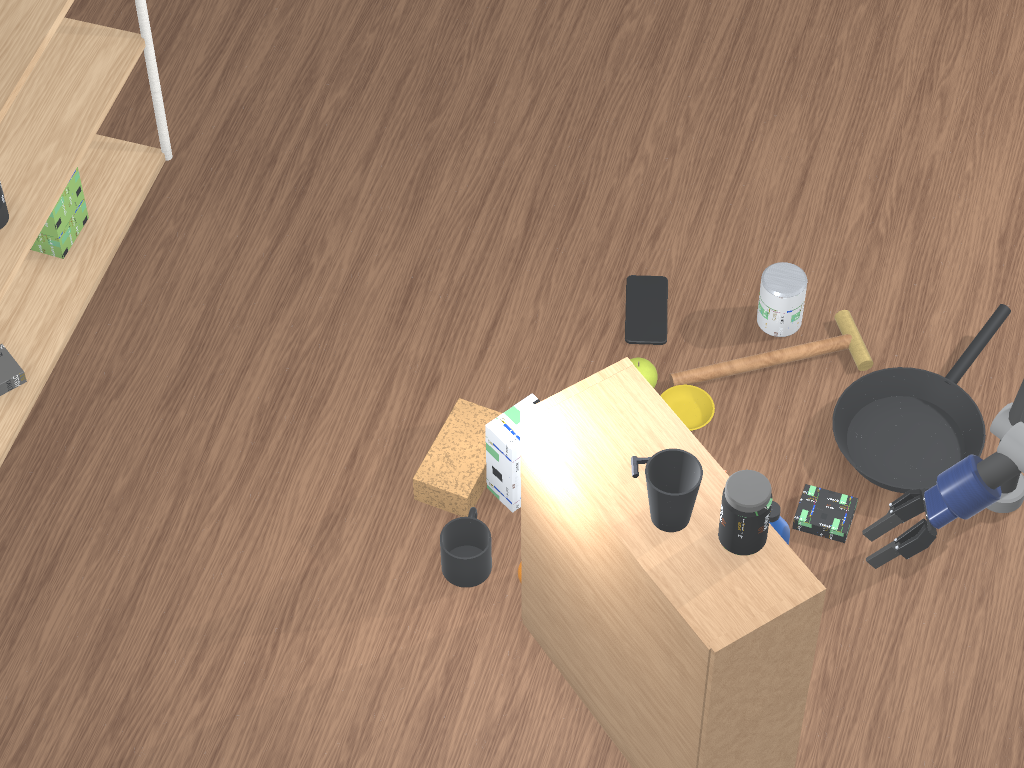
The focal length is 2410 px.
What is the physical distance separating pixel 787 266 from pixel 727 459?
0.342 m

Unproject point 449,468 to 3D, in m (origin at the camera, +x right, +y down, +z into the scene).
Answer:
(-0.097, 0.131, 3.732)

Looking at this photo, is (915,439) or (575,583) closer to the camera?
(575,583)

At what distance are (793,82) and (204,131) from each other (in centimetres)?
105.2

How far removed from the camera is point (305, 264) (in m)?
4.063

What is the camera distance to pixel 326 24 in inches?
173.84

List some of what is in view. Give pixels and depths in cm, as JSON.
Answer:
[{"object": "hammer", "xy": [785, 355], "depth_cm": 390.7}, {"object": "cup", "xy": [672, 488], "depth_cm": 311.6}]

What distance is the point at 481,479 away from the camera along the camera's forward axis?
3742 mm

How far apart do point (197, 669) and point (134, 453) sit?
1.372 feet

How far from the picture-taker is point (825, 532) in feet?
12.156

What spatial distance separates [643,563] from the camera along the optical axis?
307.7 centimetres

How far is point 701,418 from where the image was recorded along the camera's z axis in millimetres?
3853

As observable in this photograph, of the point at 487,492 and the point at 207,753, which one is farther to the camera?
the point at 487,492

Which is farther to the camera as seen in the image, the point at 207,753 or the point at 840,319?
the point at 840,319

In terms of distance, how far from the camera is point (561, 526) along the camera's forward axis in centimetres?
327.6

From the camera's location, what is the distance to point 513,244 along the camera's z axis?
4087mm

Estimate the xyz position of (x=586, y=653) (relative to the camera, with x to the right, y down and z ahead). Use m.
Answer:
(0.106, 0.383, 3.426)

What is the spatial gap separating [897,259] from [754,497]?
45.99 inches
